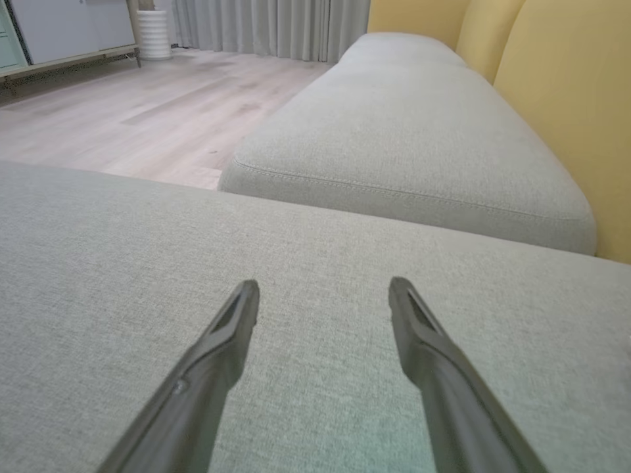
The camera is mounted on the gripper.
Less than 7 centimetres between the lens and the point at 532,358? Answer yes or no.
No

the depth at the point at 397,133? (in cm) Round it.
52 centimetres

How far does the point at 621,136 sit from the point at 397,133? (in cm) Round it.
33 centimetres

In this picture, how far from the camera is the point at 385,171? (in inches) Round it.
18 inches

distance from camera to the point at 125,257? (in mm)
217 millimetres

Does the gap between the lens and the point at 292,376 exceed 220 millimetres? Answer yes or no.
No

